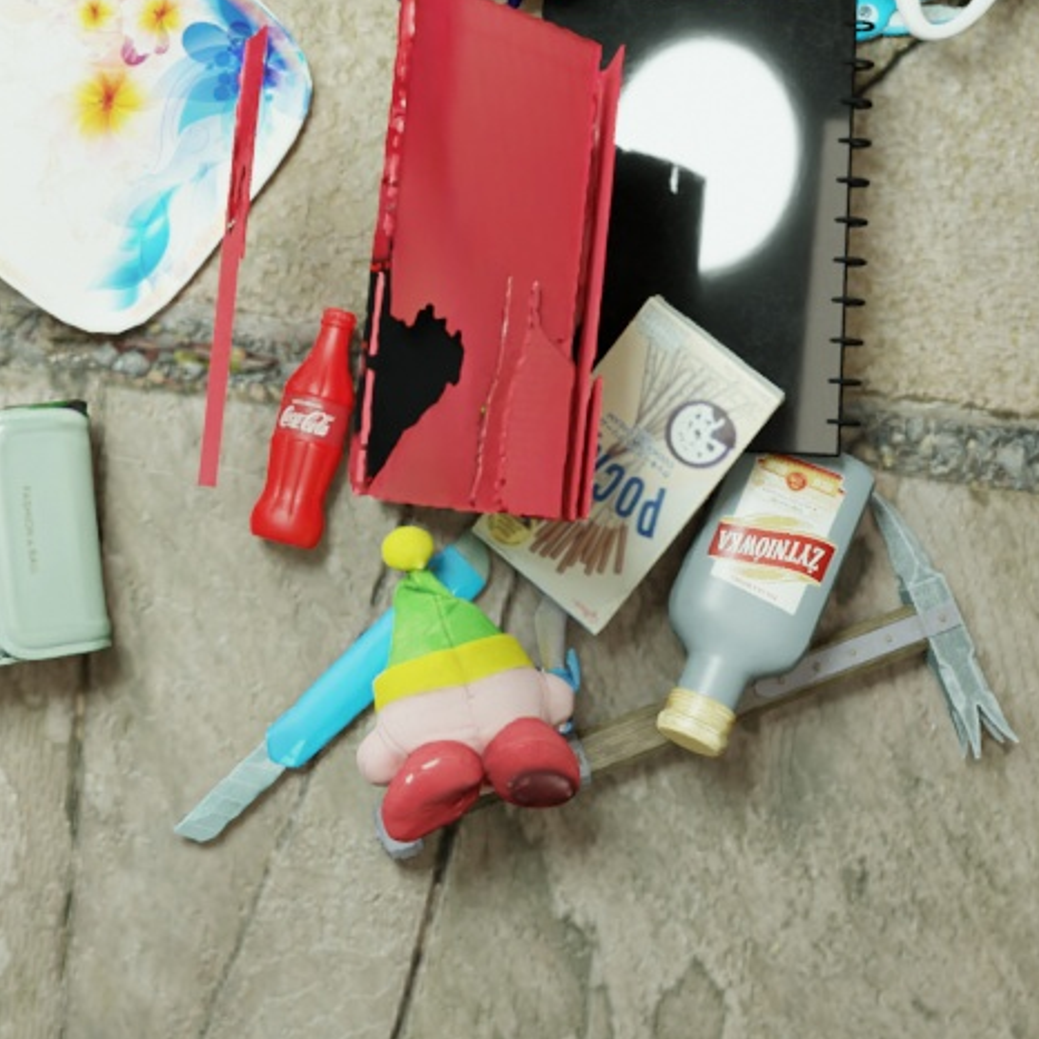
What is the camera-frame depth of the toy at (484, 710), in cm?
98.2
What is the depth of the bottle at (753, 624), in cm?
100.8
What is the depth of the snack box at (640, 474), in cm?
100.3
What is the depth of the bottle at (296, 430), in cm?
101.8
